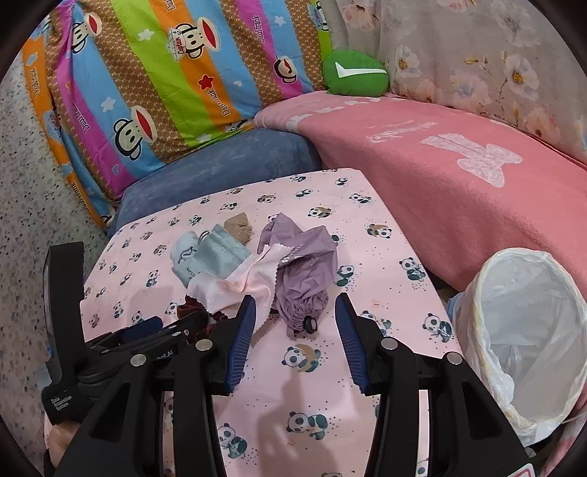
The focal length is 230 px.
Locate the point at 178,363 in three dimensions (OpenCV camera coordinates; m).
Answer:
(-0.041, 0.041, 0.066)

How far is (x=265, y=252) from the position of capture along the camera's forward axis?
0.806ft

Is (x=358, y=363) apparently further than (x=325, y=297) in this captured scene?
No

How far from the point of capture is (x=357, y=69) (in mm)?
861

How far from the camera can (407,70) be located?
727 mm

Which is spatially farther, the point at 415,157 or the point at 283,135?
the point at 283,135

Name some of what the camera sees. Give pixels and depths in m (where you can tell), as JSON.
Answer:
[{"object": "striped monkey-print pillow", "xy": [165, 81], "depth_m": 0.591}, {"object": "purple cover", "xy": [305, 272], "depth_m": 0.218}, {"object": "white-lined bin", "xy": [528, 330]}, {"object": "pink blanket", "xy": [459, 176], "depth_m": 0.303}, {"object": "green cushion", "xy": [354, 73], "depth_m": 0.873}]

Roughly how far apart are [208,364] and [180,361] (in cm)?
1.1

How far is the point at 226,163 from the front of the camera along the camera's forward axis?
665mm

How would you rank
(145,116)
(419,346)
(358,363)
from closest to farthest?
(358,363) < (419,346) < (145,116)

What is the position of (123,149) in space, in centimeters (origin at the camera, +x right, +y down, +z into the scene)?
(-68.4, -38.9, 65.6)

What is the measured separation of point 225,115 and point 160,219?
0.631 meters

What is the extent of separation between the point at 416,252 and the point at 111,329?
24.00 inches

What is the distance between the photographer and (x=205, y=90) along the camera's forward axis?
28.30 inches

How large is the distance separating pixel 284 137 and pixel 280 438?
2.623 ft

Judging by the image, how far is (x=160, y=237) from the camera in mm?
410

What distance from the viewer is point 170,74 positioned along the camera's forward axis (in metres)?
0.587

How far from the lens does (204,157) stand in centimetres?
79.5
